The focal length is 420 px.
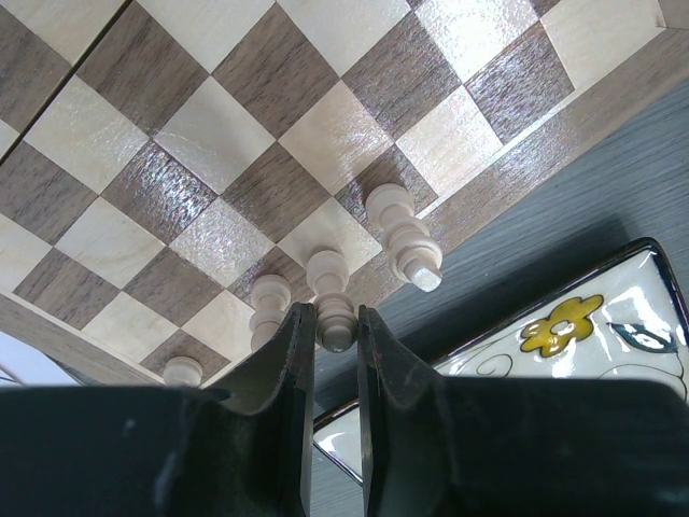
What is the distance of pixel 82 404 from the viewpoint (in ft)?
0.11

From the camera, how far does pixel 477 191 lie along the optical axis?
169mm

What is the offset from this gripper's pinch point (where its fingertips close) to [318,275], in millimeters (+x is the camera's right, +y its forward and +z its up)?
(-7, 14, 13)

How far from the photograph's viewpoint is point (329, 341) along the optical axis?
0.435 ft

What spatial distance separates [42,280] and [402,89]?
15.8 centimetres

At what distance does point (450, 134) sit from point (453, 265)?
0.263 ft

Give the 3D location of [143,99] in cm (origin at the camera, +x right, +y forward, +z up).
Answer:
(-6.6, 13.8, 5.3)

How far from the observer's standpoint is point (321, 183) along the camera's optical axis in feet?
0.53

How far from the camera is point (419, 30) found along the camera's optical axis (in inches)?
5.36

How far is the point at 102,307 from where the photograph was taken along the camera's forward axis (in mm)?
178

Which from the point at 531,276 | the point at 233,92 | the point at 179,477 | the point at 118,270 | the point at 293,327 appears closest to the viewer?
the point at 179,477

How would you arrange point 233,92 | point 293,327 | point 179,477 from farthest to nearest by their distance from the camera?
point 233,92, point 293,327, point 179,477

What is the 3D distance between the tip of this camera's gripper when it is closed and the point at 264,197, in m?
0.05

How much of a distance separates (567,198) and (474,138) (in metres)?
0.08

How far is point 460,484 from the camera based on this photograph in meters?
0.03

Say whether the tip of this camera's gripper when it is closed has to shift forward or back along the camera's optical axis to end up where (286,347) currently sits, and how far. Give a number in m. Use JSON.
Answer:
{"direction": "back", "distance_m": 0.049}

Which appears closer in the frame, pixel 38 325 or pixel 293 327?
pixel 293 327

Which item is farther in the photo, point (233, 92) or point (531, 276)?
point (531, 276)

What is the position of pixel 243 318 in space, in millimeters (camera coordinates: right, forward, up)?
(-46, 190, -26)

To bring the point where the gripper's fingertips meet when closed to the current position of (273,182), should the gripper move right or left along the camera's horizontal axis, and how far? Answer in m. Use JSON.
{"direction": "left", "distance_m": 0.023}

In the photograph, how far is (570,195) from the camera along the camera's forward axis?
0.664ft

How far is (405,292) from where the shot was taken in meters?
0.22

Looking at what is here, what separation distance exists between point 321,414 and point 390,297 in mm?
79

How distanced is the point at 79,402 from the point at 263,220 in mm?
136

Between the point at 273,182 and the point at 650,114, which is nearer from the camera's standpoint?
the point at 273,182

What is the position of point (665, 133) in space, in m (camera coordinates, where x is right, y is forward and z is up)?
(0.146, 0.191, 0.058)

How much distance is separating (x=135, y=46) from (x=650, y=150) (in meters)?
0.22
